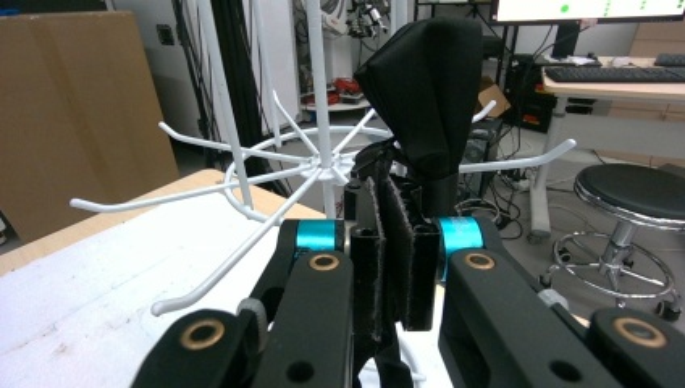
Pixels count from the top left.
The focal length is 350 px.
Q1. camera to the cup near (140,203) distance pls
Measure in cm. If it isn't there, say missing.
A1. missing

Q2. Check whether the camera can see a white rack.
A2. yes

